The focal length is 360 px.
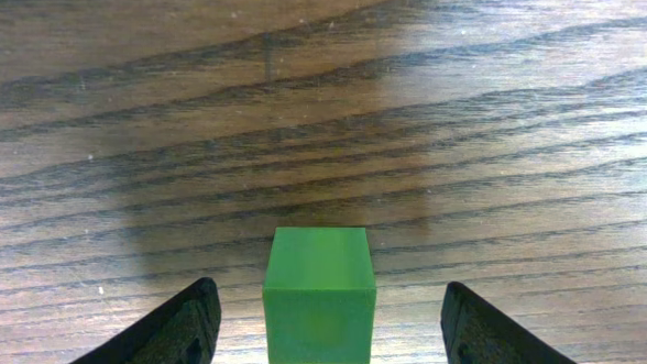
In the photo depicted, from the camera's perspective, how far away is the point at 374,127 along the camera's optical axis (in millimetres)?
92

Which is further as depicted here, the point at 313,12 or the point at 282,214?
the point at 282,214

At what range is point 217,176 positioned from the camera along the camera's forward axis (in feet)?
0.32

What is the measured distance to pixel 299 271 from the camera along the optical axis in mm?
85

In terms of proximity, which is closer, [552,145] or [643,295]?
[552,145]

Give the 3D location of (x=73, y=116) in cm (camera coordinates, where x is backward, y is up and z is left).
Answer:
(-9.0, 1.6, 6.2)

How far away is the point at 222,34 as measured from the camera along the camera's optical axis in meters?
0.08

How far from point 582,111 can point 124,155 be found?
0.12 m

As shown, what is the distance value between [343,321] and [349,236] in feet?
0.08

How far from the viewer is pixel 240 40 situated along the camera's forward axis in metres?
0.08

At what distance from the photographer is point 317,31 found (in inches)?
3.25

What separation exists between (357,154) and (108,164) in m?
0.07

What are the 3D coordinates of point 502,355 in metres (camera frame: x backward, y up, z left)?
(-0.064, -0.032, -0.033)

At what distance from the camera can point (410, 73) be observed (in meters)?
0.09

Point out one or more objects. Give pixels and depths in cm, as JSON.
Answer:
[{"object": "green cube", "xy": [320, 301], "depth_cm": 8.0}, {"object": "worktop", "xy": [473, 120], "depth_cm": 9.1}]

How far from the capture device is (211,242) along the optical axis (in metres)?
0.11
